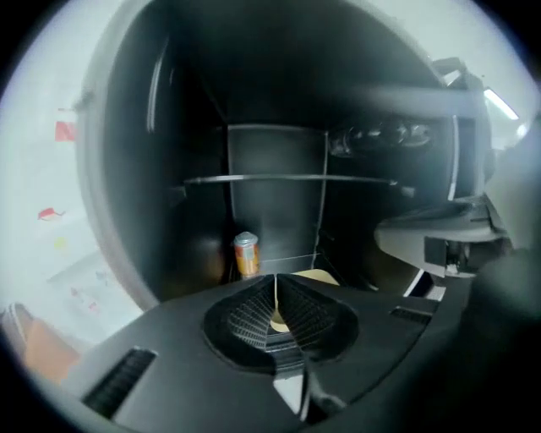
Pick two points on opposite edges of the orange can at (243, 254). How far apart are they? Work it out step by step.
Physical size ~ 6.0 cm
Endpoints: (235, 256), (258, 252)
Size in the image = sqrt((258 - 235)**2 + (256 - 252)**2) = 23 px
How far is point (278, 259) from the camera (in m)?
0.42
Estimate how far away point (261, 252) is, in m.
0.41
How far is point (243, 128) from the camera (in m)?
0.29
